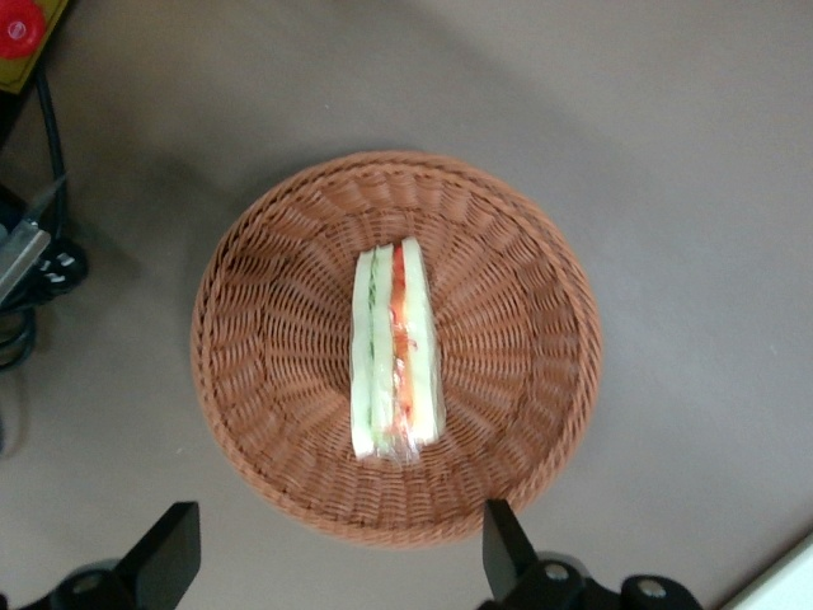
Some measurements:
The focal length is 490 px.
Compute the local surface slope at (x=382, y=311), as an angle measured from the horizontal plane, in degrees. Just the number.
49
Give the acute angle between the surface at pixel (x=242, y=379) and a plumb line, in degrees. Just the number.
31
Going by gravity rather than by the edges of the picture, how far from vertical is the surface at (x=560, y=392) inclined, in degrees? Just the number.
27
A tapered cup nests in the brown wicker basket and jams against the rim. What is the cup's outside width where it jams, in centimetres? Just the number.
27.4
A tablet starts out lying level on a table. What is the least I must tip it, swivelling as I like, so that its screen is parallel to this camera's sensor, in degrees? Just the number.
11
